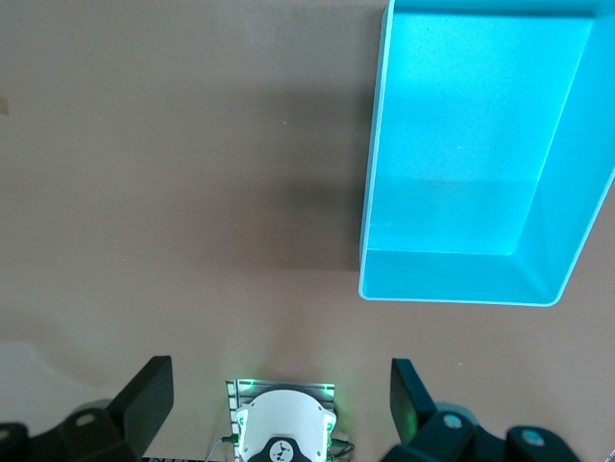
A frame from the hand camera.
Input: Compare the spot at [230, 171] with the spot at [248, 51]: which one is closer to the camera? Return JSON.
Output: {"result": "spot at [248, 51]"}
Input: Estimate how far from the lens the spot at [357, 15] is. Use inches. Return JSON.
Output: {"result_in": 15.4}
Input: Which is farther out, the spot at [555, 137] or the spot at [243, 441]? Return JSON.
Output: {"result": "spot at [243, 441]"}
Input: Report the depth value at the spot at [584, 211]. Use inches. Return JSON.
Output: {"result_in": 15.6}
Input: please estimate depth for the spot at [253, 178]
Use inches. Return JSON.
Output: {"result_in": 18.9}
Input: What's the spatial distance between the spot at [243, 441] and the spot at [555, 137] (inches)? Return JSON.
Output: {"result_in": 25.5}
